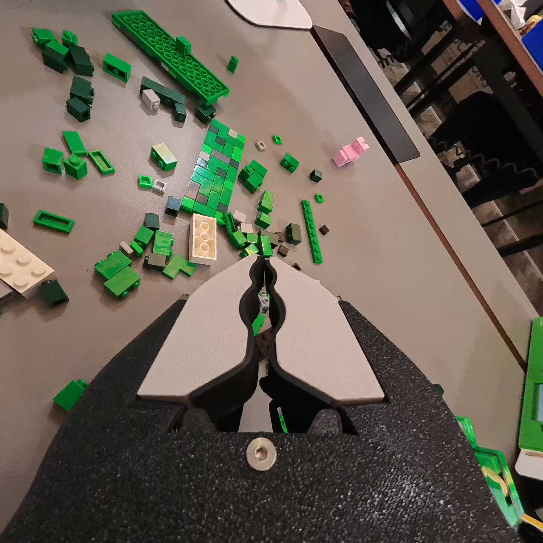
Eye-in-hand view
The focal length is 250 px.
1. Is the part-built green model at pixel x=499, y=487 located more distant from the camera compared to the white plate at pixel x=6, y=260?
yes
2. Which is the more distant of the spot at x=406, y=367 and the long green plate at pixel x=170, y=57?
the long green plate at pixel x=170, y=57
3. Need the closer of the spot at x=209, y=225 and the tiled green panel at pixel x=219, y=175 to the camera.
the spot at x=209, y=225
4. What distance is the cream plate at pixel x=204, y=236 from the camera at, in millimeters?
172 mm
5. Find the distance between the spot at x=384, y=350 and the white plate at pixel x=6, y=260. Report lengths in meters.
0.16 m
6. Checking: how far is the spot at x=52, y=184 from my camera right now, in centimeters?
14 cm
